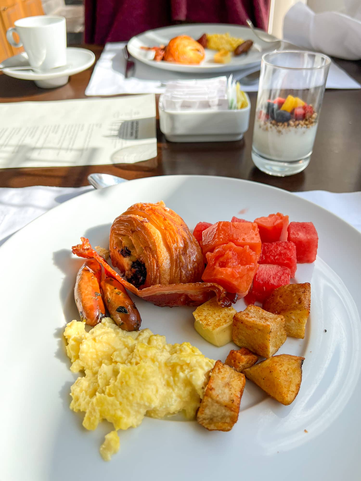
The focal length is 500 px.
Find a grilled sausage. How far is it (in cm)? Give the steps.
Location: (89, 293)
Endpoints: (88, 259), (91, 325)
Span in pixels = √((91 - 88)² + (325 - 259)²) = 66 px
Physical span ≈ 5.2 cm
Distance from the camera = focal length × physical span / span in pixels = 500 × 5.2 / 66 = 39.4 cm
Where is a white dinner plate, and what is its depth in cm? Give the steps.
Location: (209, 53)
Endpoints: (128, 46), (280, 46)
Span in pixels = 280 - 128 = 152 px
Physical span ≈ 26.2 cm
Distance from the camera = focal length × physical span / span in pixels = 500 × 26.2 / 152 = 86.2 cm
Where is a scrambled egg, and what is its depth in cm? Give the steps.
Location: (132, 376)
Endpoints: (71, 369), (205, 383)
Span in pixels = √((205 - 71)² + (383 - 369)²) = 135 px
Physical span ≈ 9.5 cm
Distance from the camera = focal length × physical span / span in pixels = 500 × 9.5 / 135 = 35.2 cm
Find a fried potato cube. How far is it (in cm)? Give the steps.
Location: (221, 398)
Endpoints: (213, 430), (229, 366)
Span in pixels = √((229 - 213)² + (430 - 366)²) = 66 px
Physical span ≈ 4.4 cm
Distance from the camera = focal length × physical span / span in pixels = 500 × 4.4 / 66 = 33.3 cm
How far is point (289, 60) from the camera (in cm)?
54.8
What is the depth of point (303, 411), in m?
0.334
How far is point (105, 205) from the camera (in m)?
0.490
